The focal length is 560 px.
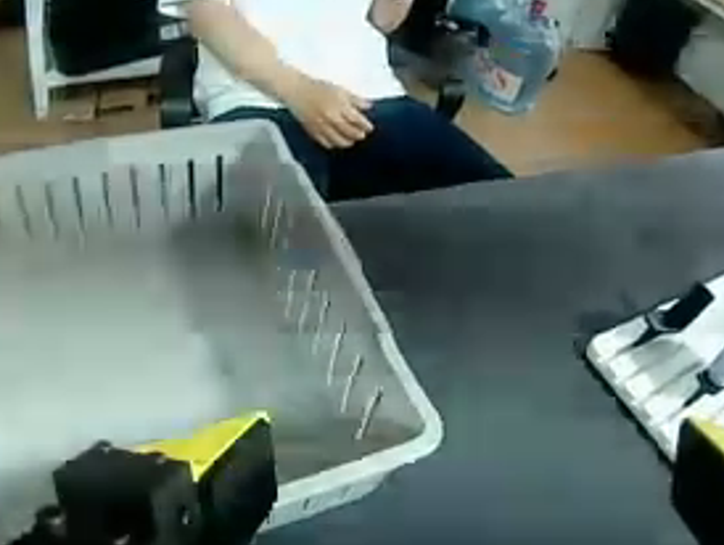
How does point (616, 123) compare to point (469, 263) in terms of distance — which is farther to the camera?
point (616, 123)

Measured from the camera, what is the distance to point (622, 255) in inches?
17.75

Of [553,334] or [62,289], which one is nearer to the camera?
[62,289]

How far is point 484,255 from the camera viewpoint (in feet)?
1.387

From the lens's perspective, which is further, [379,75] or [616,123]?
[616,123]

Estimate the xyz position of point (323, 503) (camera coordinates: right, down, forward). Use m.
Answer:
(-0.022, 0.113, 0.256)

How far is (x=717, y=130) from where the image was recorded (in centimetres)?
247.9

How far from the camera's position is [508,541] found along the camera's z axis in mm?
267

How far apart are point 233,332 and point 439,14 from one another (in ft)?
6.886

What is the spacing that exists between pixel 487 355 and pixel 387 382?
122 millimetres

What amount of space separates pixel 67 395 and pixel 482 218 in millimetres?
342

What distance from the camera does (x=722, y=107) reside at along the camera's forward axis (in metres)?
2.594

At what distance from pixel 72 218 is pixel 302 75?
61.1cm

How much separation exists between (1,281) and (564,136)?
2.150m

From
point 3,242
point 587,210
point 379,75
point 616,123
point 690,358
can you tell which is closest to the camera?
point 3,242

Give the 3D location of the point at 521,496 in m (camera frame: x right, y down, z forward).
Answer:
(0.084, 0.128, 0.287)

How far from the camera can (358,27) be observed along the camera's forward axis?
39.45 inches

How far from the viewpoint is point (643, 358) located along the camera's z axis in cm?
35.8

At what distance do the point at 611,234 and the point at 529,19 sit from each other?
1.817 meters

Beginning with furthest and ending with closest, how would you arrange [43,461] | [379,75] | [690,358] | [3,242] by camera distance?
[379,75], [690,358], [3,242], [43,461]

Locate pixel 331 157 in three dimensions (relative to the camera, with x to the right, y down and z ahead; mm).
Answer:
(-53, -190, 917)

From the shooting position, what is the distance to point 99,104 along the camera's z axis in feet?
5.745

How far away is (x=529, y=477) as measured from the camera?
0.969ft
